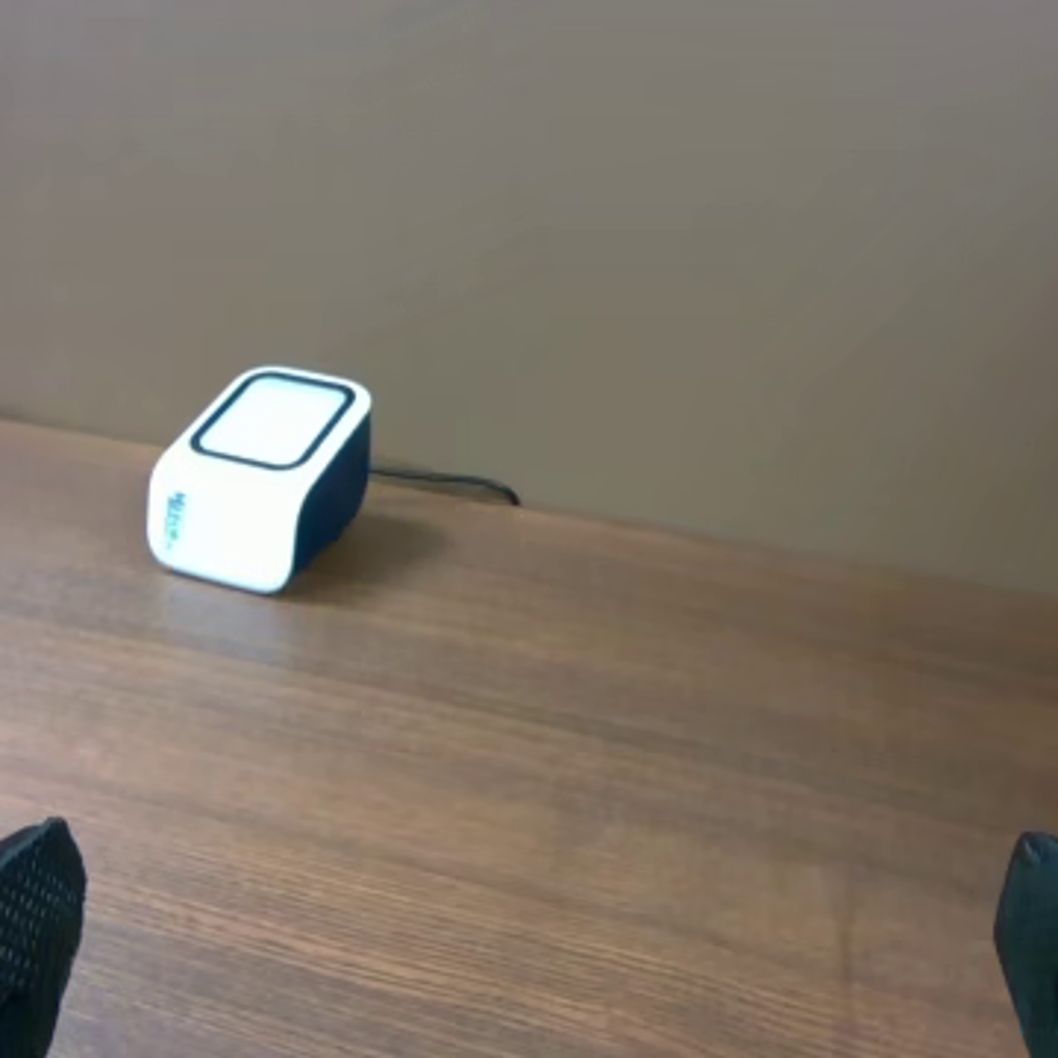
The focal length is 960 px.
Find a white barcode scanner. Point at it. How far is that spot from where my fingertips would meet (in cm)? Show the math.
Where the fingertips would meet: at (539, 875), depth ~ 9.5 cm
White barcode scanner: at (260, 480), depth ~ 49.5 cm
Ahead = object depth - fingertip depth = 49.5 - 9.5 = 40.0 cm
Right of the fingertips ~ -14.6 cm
Down from the fingertips ~ -5.8 cm
Total distance = sqrt(ahead**2 + right**2 + down**2) = sqrt(40.0**2 + (-14.6)**2 + (-5.8)**2) = 43.0 cm
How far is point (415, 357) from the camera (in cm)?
62.7
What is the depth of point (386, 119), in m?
0.567
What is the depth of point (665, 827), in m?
0.377
